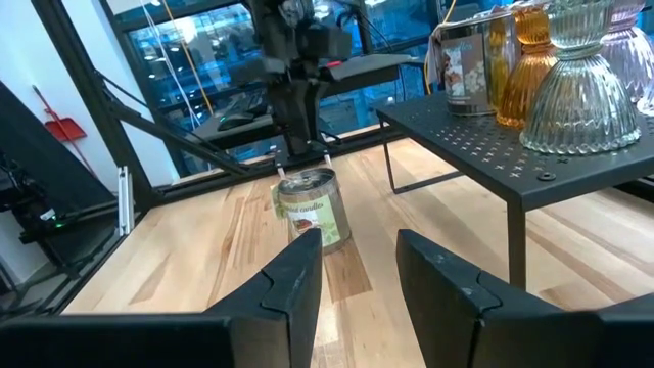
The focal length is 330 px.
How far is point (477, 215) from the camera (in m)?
0.410
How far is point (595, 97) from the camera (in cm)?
20.2
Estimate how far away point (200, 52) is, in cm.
313.9
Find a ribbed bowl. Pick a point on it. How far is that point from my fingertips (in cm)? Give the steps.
Where the fingertips would meet: pixel (365, 242), depth ≈ 10.9 cm
Ribbed bowl: pixel (582, 113), depth ≈ 20.4 cm
Forward = object depth - fingertip depth = 20.4 - 10.9 = 9.5 cm
Right of the fingertips ≈ 14.4 cm
Down from the fingertips ≈ -6.3 cm
Total distance = √(forward² + right² + down²) = √(9.5² + 14.4² + (-6.3)²) = 18.4 cm
